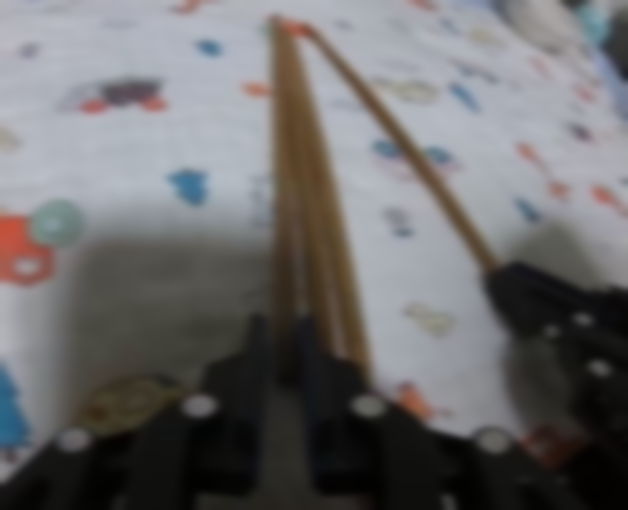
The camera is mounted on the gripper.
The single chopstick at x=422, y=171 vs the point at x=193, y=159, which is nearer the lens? The point at x=193, y=159
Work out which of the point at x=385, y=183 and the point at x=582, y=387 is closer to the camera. The point at x=582, y=387
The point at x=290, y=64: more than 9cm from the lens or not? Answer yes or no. Yes
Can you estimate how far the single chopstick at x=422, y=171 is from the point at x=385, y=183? ~2.6cm
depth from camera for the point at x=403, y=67 ~26.0cm
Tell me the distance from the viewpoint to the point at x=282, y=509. ~10.2cm
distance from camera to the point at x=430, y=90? ~25.3cm
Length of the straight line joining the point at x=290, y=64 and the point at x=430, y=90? ~10.0cm
